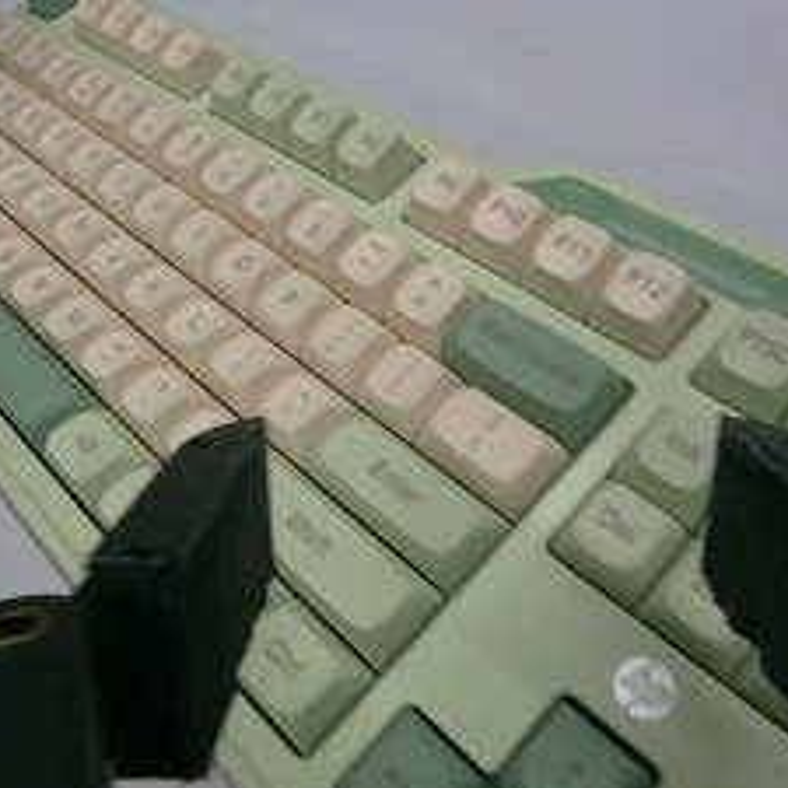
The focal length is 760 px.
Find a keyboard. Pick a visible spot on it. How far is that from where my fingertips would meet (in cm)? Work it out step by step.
Where the fingertips would meet: pixel (482, 464), depth: about 11.2 cm
Keyboard: pixel (148, 243), depth: about 20.8 cm
Ahead = object depth - fingertip depth = 20.8 - 11.2 = 9.6 cm
Right of the fingertips: about -8.4 cm
Down from the fingertips: about -5.5 cm
Straight-line distance = sqrt(ahead^2 + right^2 + down^2) = sqrt(9.6^2 + (-8.4)^2 + (-5.5)^2) = 13.9 cm
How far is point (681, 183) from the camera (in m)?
0.227
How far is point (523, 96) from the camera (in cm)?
26.3
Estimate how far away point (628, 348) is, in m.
0.161
